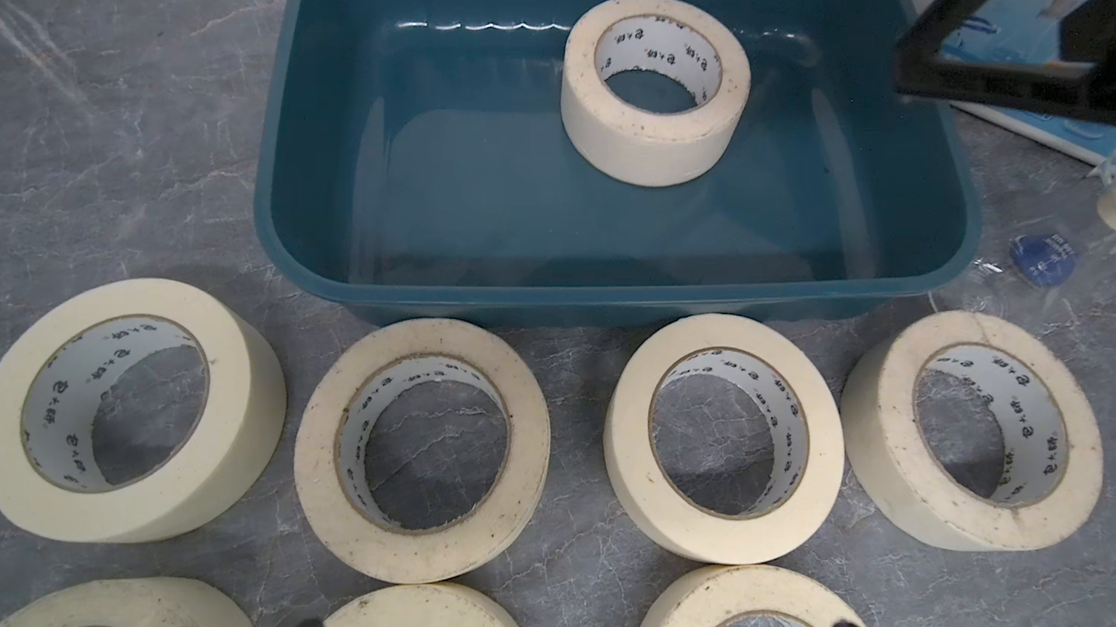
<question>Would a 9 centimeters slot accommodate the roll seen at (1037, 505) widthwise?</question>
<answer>no</answer>
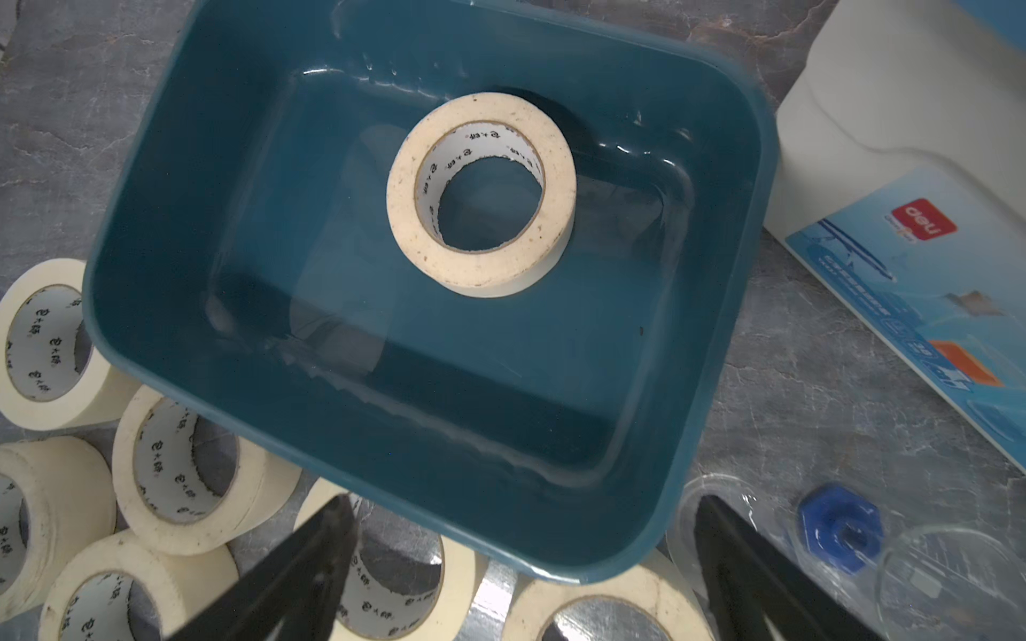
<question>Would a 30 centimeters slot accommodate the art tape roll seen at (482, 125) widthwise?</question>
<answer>yes</answer>
